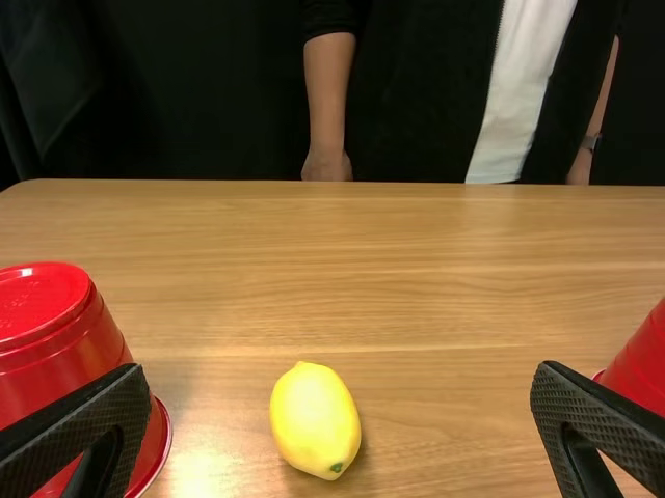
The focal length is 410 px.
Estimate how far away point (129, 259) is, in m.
0.411
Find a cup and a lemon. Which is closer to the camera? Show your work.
Cup: at (60, 337), depth ~ 17.0 cm
Lemon: at (315, 422), depth ~ 21.1 cm
Depths: 17.0 < 21.1
Closer to the camera: cup
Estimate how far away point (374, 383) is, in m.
0.287
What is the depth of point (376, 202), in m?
0.557
